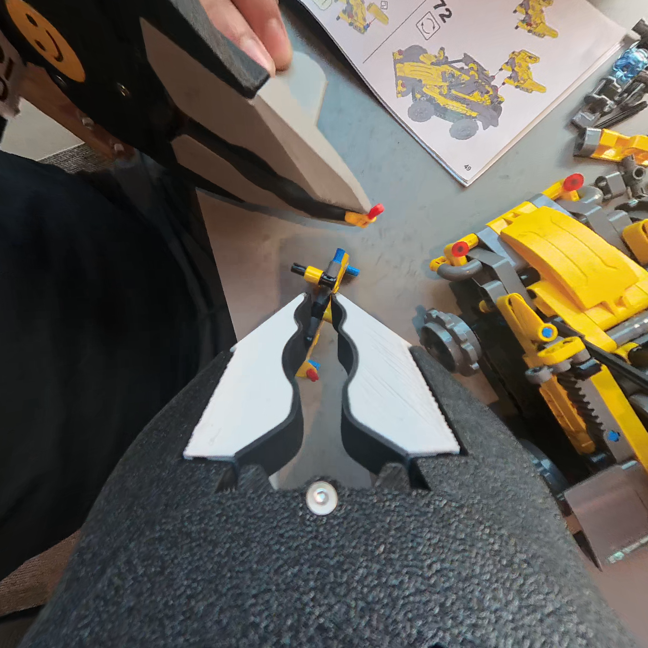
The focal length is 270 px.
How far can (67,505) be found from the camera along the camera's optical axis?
188mm

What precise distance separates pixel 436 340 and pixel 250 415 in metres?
0.116

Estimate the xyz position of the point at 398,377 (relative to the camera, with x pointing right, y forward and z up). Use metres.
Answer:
(0.023, 0.084, -0.017)

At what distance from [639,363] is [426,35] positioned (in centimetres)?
21.3

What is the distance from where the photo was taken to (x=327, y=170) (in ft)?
0.388

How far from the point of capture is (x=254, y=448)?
64 millimetres

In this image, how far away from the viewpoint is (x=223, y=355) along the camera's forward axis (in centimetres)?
9.3

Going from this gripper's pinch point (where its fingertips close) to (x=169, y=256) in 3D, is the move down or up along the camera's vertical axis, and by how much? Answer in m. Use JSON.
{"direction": "up", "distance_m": 0.052}

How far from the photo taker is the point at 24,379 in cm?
15.4

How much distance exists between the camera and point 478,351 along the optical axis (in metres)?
0.137

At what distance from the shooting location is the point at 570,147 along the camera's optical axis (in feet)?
0.544

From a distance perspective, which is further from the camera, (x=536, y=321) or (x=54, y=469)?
(x=54, y=469)

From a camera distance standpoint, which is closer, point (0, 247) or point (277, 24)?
point (277, 24)

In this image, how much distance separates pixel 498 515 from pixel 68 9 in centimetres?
19.4

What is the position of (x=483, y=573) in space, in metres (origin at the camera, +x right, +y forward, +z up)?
(0.025, 0.043, -0.039)

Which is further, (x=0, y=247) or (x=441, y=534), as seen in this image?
(x=0, y=247)

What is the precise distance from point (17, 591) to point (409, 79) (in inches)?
66.47

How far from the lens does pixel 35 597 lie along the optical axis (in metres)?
0.910

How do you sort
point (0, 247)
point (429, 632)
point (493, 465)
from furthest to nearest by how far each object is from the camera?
point (0, 247) > point (493, 465) > point (429, 632)

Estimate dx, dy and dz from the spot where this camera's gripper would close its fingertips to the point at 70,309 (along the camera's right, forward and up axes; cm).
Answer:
(-16.5, 2.5, -0.5)

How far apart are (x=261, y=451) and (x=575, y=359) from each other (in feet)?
0.389

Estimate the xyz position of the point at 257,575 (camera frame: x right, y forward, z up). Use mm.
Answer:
(-10, 42, -39)

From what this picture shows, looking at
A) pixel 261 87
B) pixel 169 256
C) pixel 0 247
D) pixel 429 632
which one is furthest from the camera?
pixel 169 256

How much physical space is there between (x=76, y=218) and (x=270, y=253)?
0.157 m

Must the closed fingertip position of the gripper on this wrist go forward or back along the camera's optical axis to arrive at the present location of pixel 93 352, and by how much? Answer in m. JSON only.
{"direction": "forward", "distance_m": 0.031}

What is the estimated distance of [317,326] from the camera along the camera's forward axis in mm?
146

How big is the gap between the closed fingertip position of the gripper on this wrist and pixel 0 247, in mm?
189
